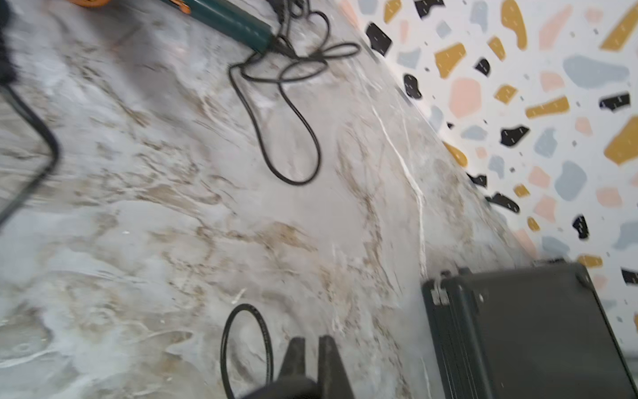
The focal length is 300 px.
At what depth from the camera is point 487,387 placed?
0.311 metres

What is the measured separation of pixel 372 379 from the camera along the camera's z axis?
1.041ft

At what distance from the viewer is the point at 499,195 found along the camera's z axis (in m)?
0.538

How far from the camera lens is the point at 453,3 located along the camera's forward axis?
43.2cm

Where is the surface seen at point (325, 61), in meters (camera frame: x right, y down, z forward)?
(0.009, -0.196, 0.442)

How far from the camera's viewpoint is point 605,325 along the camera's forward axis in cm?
44.0

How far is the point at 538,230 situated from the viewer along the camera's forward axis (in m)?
0.529

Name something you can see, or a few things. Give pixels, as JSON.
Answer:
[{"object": "black cord", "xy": [54, 150]}]

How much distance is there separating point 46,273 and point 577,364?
1.824 feet

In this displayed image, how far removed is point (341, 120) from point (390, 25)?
0.704 feet

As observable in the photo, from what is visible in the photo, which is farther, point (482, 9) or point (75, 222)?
point (482, 9)

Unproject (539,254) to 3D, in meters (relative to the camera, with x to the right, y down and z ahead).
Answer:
(0.392, 0.090, 0.547)

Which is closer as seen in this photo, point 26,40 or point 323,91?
point 26,40

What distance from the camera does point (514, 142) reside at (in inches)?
18.97

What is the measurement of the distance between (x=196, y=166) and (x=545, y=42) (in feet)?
1.530

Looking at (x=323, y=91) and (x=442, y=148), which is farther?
(x=442, y=148)

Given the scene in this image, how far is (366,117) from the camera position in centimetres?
44.4

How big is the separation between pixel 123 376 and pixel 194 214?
0.415ft
